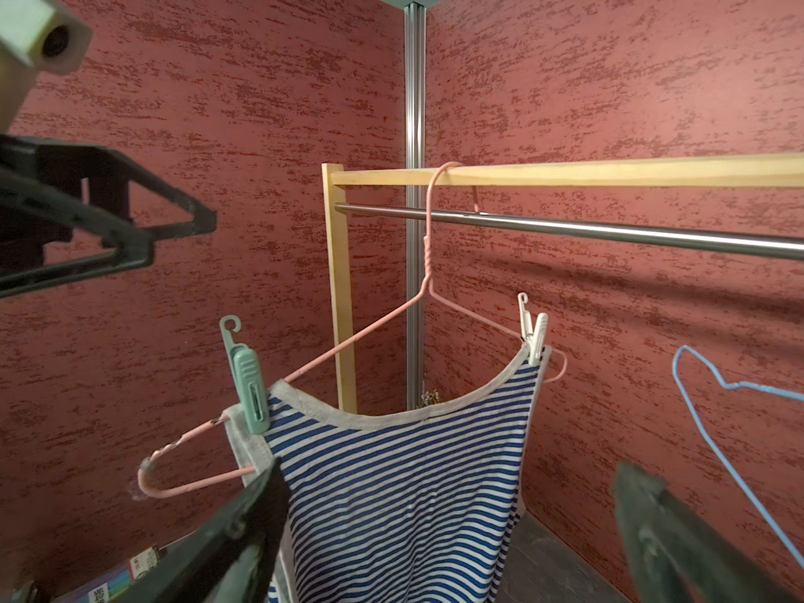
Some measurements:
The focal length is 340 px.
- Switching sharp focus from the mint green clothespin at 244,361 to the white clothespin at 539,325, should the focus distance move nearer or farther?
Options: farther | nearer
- farther
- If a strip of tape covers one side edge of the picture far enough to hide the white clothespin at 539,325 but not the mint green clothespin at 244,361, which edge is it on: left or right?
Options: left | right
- right
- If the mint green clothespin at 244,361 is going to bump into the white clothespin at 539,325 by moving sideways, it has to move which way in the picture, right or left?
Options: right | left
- right
